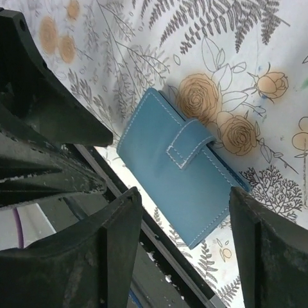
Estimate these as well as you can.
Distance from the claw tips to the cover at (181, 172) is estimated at forty-six millimetres.
